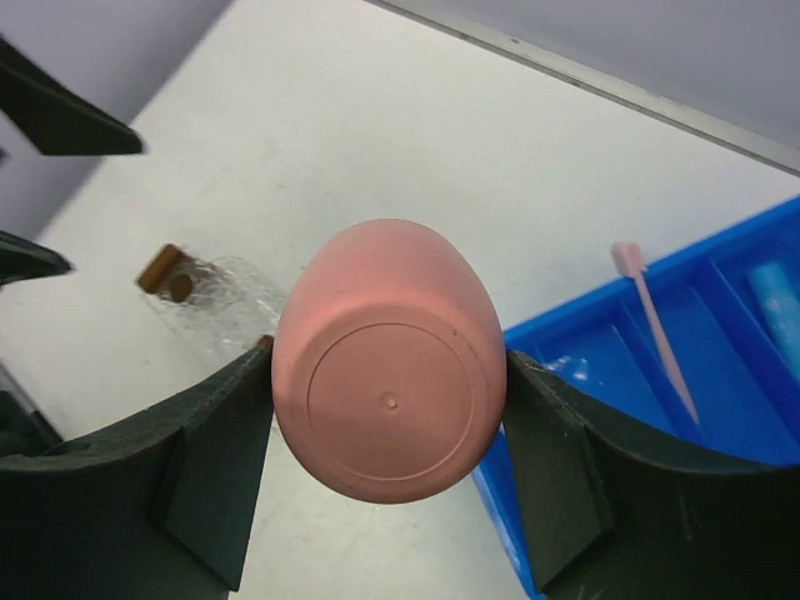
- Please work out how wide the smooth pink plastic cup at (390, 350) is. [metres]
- 0.054 metres.
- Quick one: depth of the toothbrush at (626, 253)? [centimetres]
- 39.0 centimetres.
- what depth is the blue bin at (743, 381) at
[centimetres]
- 43.2 centimetres.
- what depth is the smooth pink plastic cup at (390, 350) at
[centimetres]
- 11.0 centimetres.
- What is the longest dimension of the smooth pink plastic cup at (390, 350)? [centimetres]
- 7.9 centimetres.
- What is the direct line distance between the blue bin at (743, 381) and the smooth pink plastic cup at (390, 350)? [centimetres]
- 45.0 centimetres.
